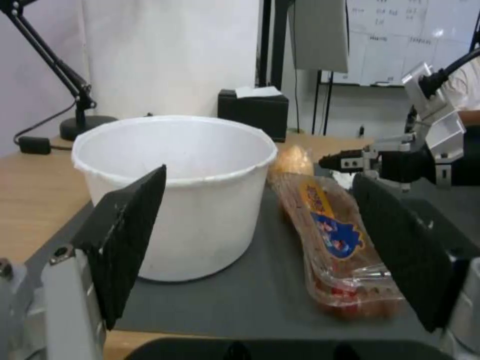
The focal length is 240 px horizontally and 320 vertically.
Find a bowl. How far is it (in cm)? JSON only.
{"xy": [200, 200], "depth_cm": 21.7}
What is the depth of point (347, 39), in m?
1.64
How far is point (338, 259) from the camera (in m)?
0.24
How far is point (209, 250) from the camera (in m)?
0.25
